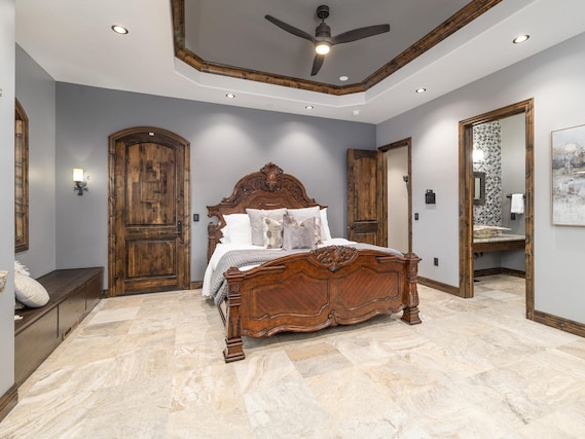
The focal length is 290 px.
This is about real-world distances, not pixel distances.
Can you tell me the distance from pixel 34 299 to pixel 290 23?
3.40 m

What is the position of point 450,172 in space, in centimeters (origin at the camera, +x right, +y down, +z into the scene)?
(222, -66, 395)

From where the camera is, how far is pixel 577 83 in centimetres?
260

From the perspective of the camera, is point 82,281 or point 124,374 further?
point 82,281

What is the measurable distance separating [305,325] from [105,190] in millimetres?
3314

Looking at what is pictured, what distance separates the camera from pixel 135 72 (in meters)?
3.54

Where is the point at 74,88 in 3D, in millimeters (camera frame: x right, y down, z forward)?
(-2842, -1710, 3891)

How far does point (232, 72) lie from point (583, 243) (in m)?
4.41

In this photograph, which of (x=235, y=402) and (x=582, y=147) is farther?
(x=582, y=147)

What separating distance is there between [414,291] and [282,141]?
3132mm

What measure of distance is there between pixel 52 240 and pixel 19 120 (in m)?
1.49

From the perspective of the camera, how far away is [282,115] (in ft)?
15.9

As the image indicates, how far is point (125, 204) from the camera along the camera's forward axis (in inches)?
162

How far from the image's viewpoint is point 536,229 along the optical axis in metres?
2.96

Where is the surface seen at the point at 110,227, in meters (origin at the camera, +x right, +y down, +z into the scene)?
(-2.47, 0.11, 4.03)

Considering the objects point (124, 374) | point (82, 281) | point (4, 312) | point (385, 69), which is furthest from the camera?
point (385, 69)

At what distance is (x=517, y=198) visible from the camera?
198 inches

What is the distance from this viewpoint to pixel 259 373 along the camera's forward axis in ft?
6.89

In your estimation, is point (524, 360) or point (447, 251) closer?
point (524, 360)

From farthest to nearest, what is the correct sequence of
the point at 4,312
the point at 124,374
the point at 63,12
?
the point at 63,12, the point at 124,374, the point at 4,312

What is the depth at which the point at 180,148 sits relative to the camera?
14.2ft

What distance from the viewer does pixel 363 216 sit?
5202mm

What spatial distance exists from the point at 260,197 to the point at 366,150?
2.17 m
